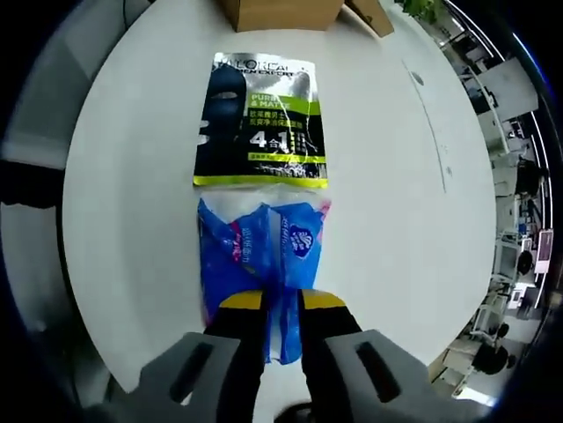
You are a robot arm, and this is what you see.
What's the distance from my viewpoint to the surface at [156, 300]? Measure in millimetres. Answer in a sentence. In camera coordinates, the surface at [156, 300] has a depth of 131 millimetres.
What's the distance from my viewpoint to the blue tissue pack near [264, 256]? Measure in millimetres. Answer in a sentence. In camera coordinates, the blue tissue pack near [264, 256] has a depth of 111 millimetres.
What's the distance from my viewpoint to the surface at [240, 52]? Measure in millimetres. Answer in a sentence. In camera coordinates, the surface at [240, 52] has a depth of 163 millimetres.
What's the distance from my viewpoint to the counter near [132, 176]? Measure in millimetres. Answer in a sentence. In camera coordinates, the counter near [132, 176] has a depth of 133 millimetres.
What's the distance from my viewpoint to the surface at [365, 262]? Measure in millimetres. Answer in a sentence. In camera coordinates, the surface at [365, 262] has a depth of 181 millimetres.
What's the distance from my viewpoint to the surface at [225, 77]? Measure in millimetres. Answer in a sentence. In camera coordinates, the surface at [225, 77] has a depth of 156 millimetres.
